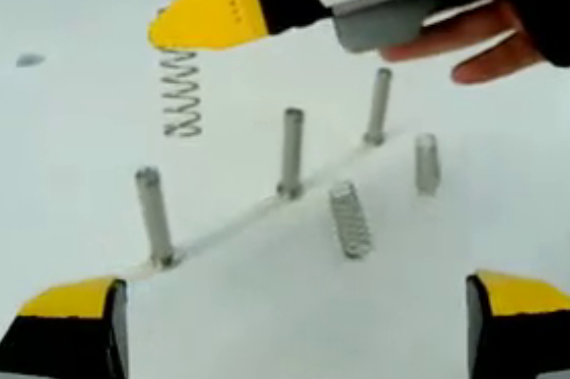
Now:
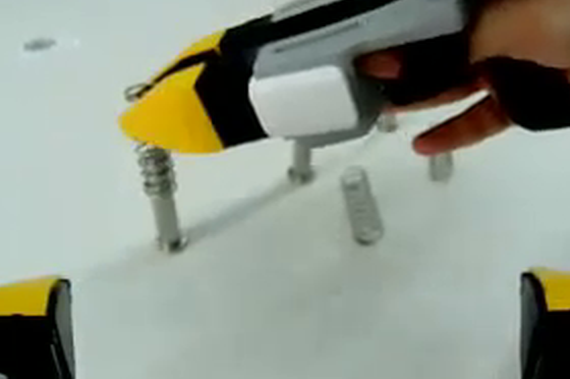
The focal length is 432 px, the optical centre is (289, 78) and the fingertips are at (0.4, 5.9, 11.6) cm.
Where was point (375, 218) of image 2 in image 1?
[364, 232]
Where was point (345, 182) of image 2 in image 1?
[333, 196]
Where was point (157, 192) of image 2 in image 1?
[149, 208]
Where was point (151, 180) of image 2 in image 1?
[143, 195]
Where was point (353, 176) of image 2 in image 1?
[341, 190]
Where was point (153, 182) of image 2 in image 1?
[145, 197]
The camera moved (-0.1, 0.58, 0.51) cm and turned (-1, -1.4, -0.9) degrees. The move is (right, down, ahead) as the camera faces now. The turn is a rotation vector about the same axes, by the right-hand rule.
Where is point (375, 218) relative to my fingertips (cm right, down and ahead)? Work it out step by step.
Match in image 1: (364, 232)
Lens distortion: small
With the camera's turn undone = (364, 232) rotated by (1, 1.4, 0.9) degrees = (372, 225)
Disparity in y = 225 - 218 = 7 px, too small to triangulate
Estimated depth ~ 22.3 cm
Right of the camera ~ 4.7 cm
Down from the camera ~ 7.6 cm
From the fingertips = (right, down, depth) - fingertips = (4.7, 7.6, 22.3) - (0.4, 5.9, 11.6) = (4.3, 1.7, 10.7) cm
Between the fingers? no
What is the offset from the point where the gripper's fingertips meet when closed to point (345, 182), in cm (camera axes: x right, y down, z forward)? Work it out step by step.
Match in image 1: (333, 196)
Lens distortion: small
With the camera's turn undone = (333, 196) rotated by (1, 1.4, 0.9) degrees = (342, 189)
Disparity in y = 189 - 182 = 7 px, too small to triangulate
Estimated depth ~ 24.9 cm
Right of the camera ~ 3.3 cm
Down from the camera ~ 6.2 cm
From the fingertips = (right, down, depth) - fingertips = (3.3, 6.2, 24.9) - (0.4, 5.9, 11.6) = (2.9, 0.3, 13.3) cm
Between the fingers? no
